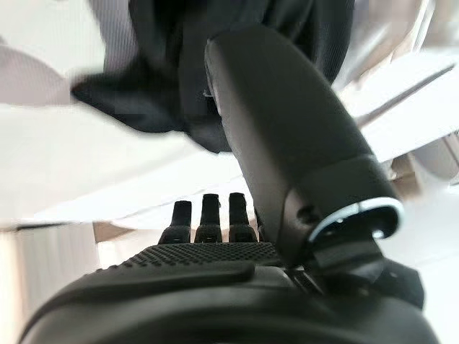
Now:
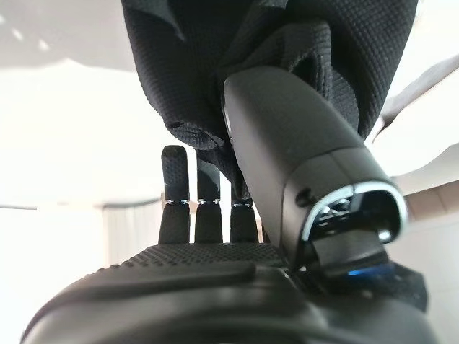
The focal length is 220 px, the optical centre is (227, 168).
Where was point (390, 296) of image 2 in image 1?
on the gripper
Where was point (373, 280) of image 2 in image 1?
on the gripper
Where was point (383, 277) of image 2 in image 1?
on the gripper
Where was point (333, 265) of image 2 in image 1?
on the gripper
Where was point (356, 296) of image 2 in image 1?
on the gripper
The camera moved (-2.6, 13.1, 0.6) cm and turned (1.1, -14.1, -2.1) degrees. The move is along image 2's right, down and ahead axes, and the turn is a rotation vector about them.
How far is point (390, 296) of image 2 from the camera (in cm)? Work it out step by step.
Same point in image 1: it moves with the camera, so can't triangulate
Estimated depth ≈ 4.7 cm
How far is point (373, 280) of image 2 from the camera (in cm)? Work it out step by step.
Same point in image 1: it moves with the camera, so can't triangulate
Estimated depth ≈ 4.6 cm
